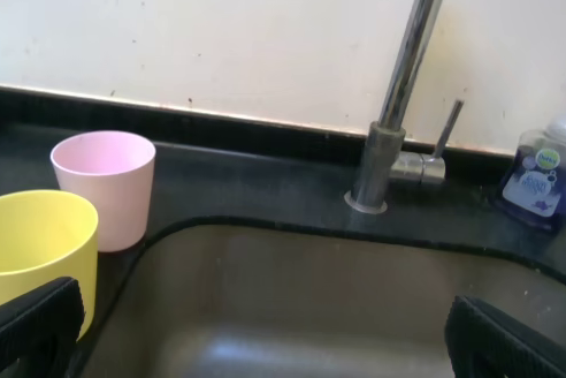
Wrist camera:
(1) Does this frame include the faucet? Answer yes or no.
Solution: yes
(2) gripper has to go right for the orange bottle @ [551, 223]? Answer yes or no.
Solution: This photo doesn't show any orange bottle.
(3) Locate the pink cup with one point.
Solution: [107, 182]
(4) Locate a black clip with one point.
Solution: I don't see the black clip anywhere in the frame.
